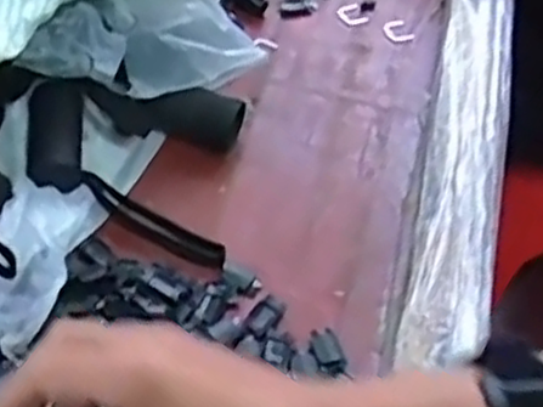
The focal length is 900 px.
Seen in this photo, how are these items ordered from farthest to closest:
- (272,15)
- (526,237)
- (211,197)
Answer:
(526,237), (272,15), (211,197)

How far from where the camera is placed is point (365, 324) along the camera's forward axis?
47.6 centimetres

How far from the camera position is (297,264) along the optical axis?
49.2 centimetres

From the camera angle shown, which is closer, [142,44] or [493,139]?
[142,44]

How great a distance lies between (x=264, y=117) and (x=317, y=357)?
174 mm

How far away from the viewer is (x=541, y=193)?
0.881 m

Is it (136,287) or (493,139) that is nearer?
(136,287)

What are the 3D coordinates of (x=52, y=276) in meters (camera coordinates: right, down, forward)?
(-0.111, 0.037, 0.450)

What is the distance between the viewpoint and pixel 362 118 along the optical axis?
0.579 meters

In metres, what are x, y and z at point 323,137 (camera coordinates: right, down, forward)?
(0.031, -0.040, 0.553)

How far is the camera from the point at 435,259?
0.484 m

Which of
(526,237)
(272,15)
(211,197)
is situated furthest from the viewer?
(526,237)

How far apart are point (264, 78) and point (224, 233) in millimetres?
139

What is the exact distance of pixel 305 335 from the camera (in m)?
0.465

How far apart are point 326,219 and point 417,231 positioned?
5.0cm

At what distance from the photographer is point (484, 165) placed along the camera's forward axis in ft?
1.751

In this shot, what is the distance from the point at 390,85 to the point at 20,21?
255 mm

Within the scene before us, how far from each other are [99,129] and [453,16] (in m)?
0.263

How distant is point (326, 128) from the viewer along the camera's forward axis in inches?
21.95

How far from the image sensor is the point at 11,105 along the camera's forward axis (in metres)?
0.515

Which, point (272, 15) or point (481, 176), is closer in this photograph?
point (481, 176)

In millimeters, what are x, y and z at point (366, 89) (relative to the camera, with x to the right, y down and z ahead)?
(62, -75, 599)

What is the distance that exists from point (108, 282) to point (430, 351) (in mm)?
164
